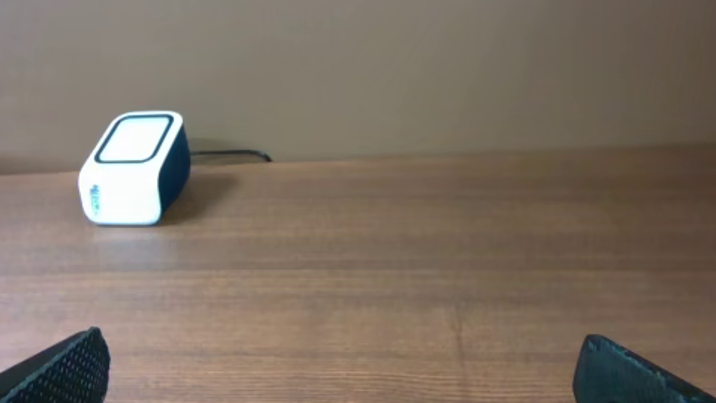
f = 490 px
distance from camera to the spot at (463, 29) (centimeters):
55
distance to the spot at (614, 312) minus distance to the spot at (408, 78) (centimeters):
-21
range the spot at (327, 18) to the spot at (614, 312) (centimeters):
41
